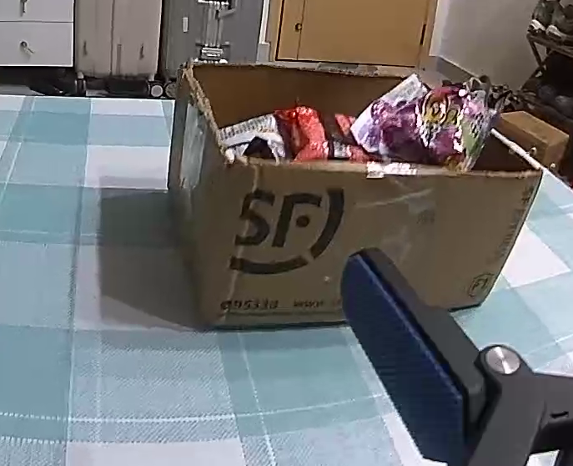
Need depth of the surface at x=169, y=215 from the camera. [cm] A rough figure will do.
Its depth is about 38 cm.
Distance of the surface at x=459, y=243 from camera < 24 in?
yep
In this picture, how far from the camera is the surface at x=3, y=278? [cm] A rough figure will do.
Somewhere near 28 cm.
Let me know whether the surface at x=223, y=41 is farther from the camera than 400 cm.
nope
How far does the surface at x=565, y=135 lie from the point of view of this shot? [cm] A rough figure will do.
The surface at x=565, y=135 sits about 161 cm away.
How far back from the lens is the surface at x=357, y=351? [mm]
Somewhere near 300 mm.
